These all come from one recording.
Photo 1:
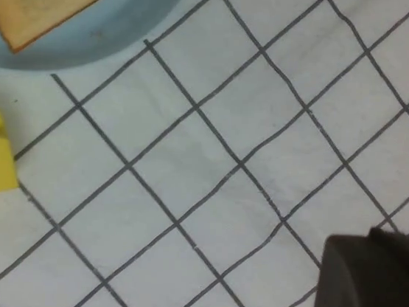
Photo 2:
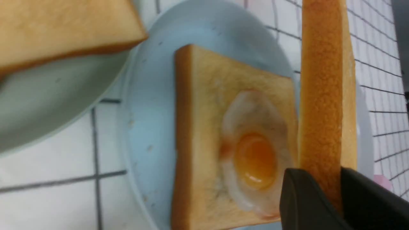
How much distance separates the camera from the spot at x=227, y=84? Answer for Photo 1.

approximately 357 mm

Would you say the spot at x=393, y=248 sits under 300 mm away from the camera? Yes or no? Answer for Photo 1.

yes

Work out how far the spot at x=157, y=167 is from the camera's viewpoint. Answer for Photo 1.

approximately 349 mm

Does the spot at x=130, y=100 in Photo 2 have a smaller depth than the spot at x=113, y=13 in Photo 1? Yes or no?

yes

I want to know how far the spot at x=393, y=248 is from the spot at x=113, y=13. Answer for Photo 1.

approximately 245 mm

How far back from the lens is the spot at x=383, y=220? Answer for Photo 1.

approximately 399 mm

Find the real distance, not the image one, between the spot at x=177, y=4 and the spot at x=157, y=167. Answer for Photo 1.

approximately 85 mm

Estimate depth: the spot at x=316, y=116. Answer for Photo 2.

approximately 107 mm

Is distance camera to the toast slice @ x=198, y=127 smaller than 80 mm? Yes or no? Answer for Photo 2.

no

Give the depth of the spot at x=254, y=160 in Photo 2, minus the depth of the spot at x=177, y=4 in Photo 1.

-127 mm

